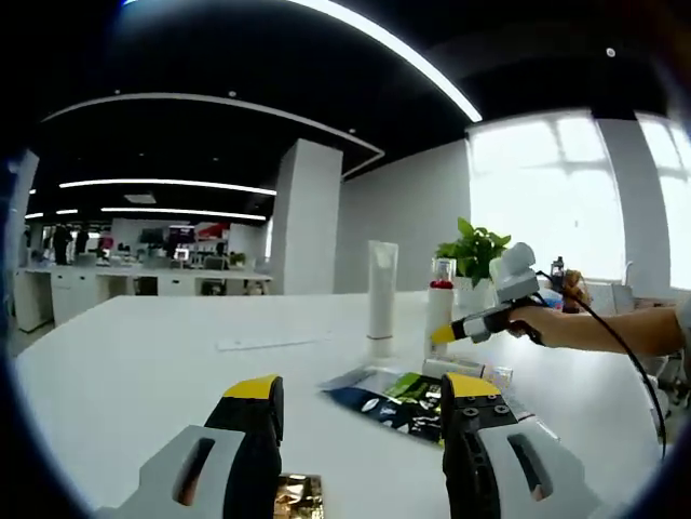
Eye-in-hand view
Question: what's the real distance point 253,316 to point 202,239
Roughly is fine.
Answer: about 4415 millimeters

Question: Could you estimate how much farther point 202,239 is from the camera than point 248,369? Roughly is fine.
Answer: about 3574 millimeters

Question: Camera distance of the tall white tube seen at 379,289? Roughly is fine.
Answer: about 351 millimeters

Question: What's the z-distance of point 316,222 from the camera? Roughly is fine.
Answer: about 2943 millimeters

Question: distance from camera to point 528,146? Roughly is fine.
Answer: about 1548 millimeters

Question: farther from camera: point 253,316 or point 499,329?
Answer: point 253,316

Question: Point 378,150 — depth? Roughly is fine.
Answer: about 2778 millimeters

